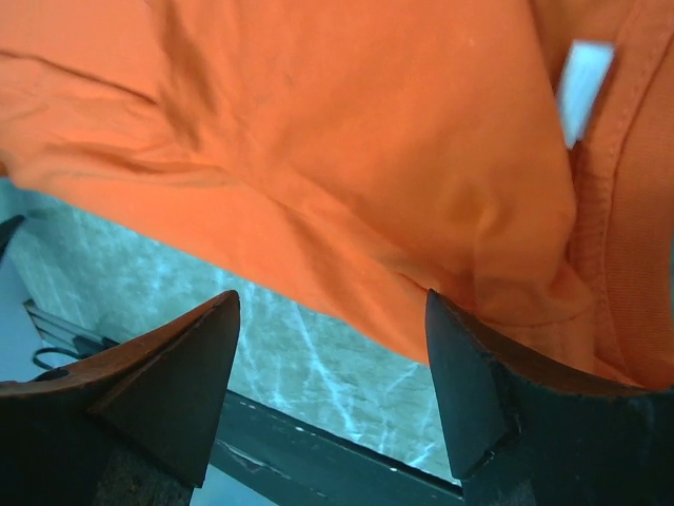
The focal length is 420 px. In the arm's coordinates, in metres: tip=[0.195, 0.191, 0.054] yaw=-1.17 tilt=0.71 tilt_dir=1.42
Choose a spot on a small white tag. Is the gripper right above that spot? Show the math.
Small white tag: pixel (588, 62)
Spot straight below the gripper: (387, 257)
Offset right in the picture ≈ 0.056 m
Offset up in the picture ≈ 0.079 m
Picture right, in the arm's axes = (cos(yaw), sin(yaw)) = (cos(-1.17), sin(-1.17)) = (0.390, -0.921)
Picture up, in the arm's axes = (-sin(yaw), cos(yaw)) = (0.921, 0.390)
Move = offset right × picture right + offset up × picture up = 0.056 × (0.390, -0.921) + 0.079 × (0.921, 0.390) = (0.095, -0.021) m
New position = tip + move = (0.195, 0.191) + (0.095, -0.021) = (0.290, 0.170) m
Distance to move = √(0.095² + (-0.021)²) = 0.097 m
Lined up (within 0.02 m)? 0.097 ≥ 0.02, so no
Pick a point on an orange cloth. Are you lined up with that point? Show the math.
Orange cloth: pixel (359, 155)
Spot straight below the gripper: (387, 257)
Offset right in the picture ≈ -0.018 m
Offset up in the picture ≈ 0.040 m
Picture right, in the arm's axes = (cos(yaw), sin(yaw)) = (cos(-1.17), sin(-1.17)) = (0.390, -0.921)
Picture up, in the arm's axes = (-sin(yaw), cos(yaw)) = (0.921, 0.390)
Move = offset right × picture right + offset up × picture up = -0.018 × (0.390, -0.921) + 0.040 × (0.921, 0.390) = (0.030, 0.032) m
New position = tip + move = (0.195, 0.191) + (0.030, 0.032) = (0.225, 0.223) m
Distance to move = √(0.030² + 0.032²) = 0.044 m
Lined up (within 0.02 m)? 0.044 ≥ 0.02, so no
